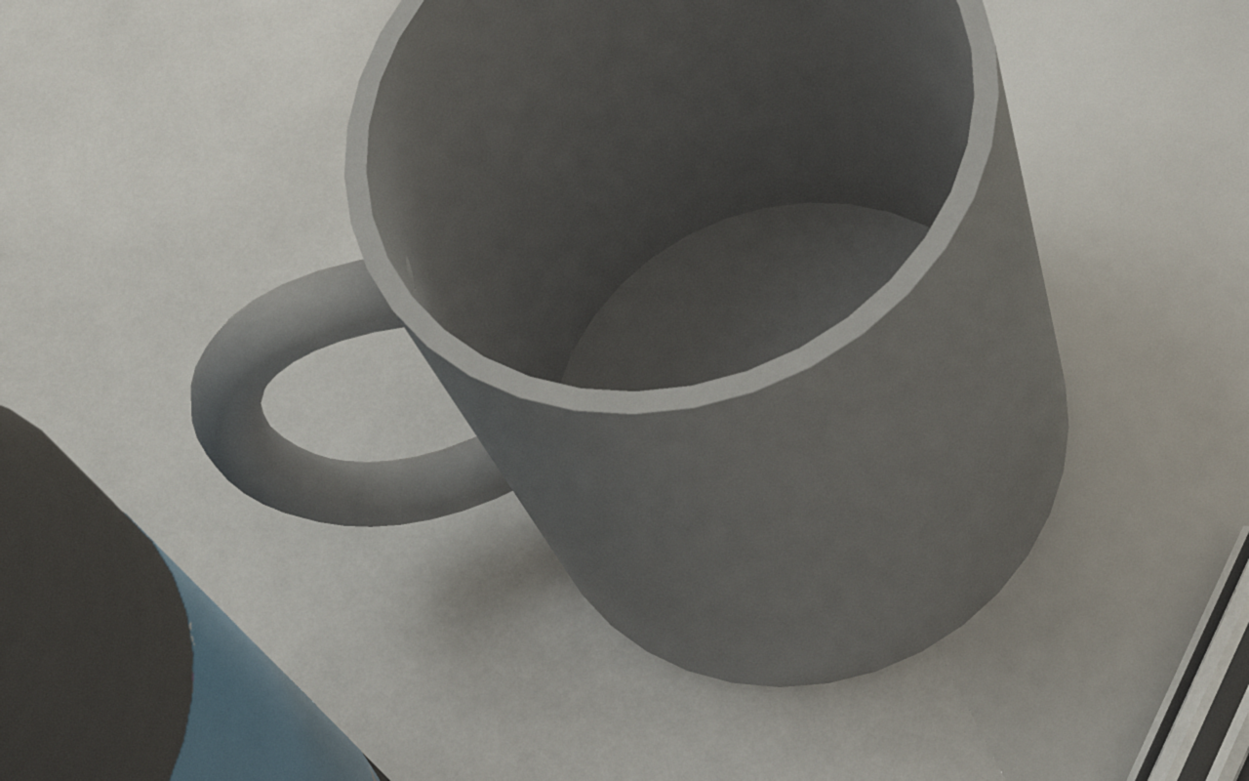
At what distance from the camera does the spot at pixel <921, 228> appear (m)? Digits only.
0.430
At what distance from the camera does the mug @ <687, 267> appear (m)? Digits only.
0.437
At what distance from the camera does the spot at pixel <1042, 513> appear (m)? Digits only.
0.404
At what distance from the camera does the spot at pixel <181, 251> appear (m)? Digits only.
0.468
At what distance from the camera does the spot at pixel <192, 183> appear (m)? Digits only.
0.474
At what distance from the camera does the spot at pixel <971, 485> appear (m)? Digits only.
0.371
